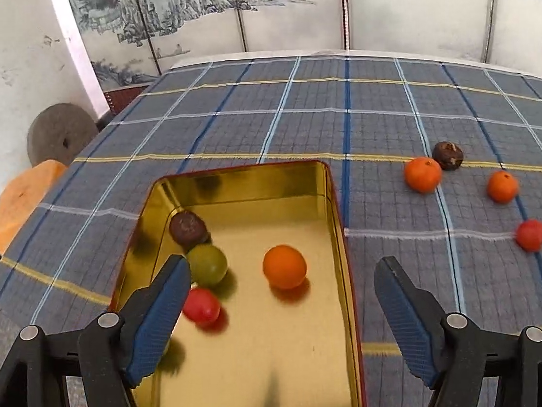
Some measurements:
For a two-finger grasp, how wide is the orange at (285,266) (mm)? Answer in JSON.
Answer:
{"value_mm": 34}
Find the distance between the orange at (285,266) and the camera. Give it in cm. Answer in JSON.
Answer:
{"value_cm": 22.3}
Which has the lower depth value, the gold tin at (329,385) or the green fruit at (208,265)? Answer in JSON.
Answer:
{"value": "gold tin"}
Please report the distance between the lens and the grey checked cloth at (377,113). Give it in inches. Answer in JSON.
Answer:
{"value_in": 16.3}
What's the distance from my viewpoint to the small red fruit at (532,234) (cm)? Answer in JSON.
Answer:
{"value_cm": 20.5}
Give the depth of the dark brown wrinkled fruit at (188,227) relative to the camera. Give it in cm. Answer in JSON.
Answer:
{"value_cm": 26.7}
